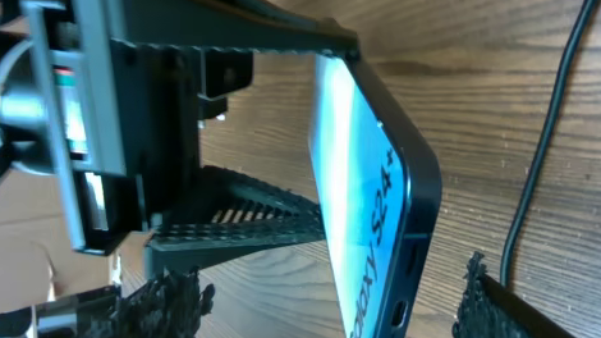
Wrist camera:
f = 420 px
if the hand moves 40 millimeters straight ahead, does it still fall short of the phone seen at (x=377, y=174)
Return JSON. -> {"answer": false}
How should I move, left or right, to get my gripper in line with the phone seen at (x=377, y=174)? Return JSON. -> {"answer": "right"}
